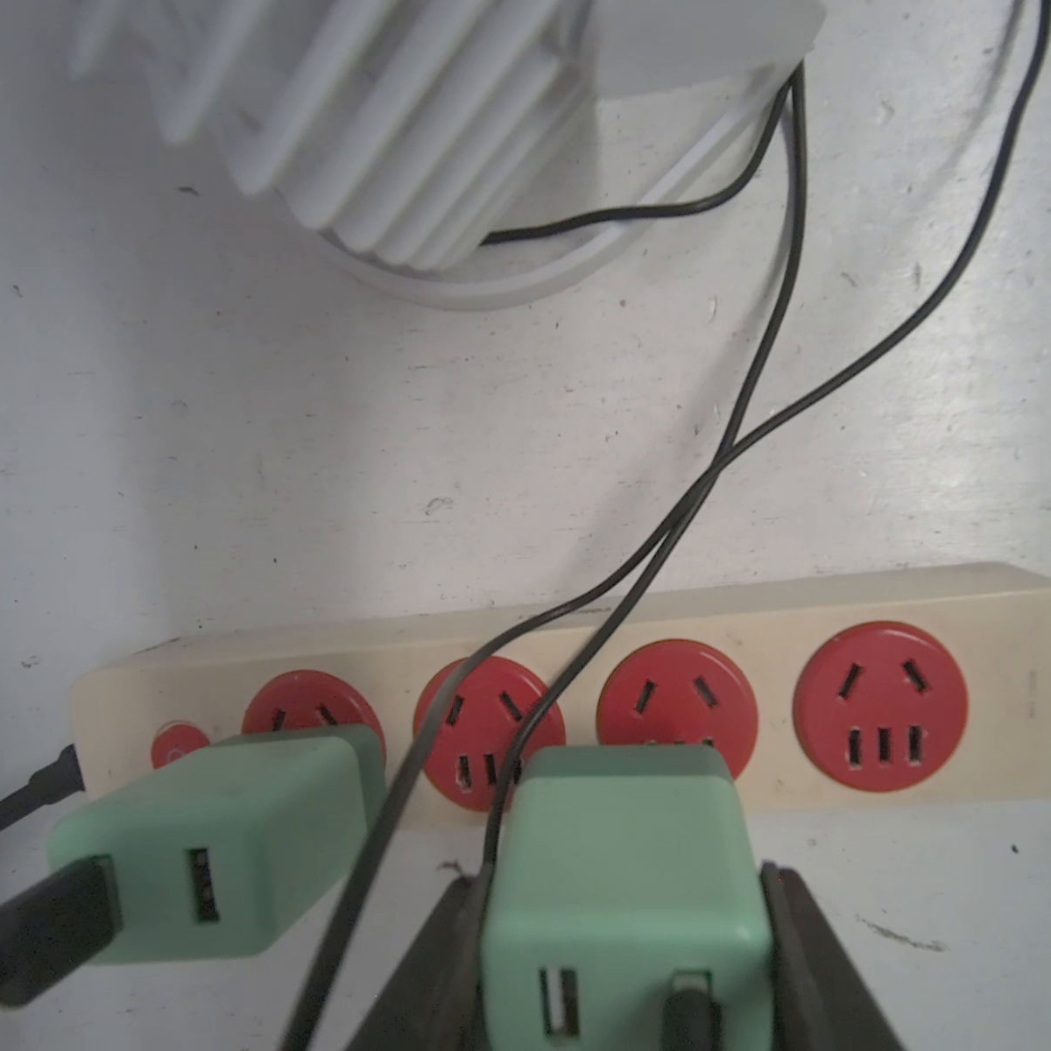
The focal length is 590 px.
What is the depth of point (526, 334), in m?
0.154
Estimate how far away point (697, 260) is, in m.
0.146
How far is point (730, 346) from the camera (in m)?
0.149
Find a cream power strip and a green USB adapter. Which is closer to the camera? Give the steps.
Cream power strip: at (1029, 692), depth ≈ 13.0 cm
Green USB adapter: at (623, 873), depth ≈ 8.1 cm
Compare the depths: 8.1 < 13.0
Closer to the camera: green USB adapter
